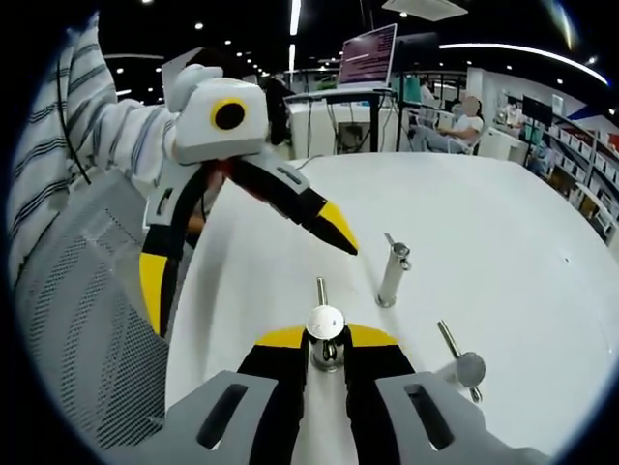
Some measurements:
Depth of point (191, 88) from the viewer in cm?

about 10.0 centimetres

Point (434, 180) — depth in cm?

about 36.3 centimetres

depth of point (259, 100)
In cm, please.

about 12.0 centimetres

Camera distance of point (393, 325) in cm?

about 15.1 centimetres

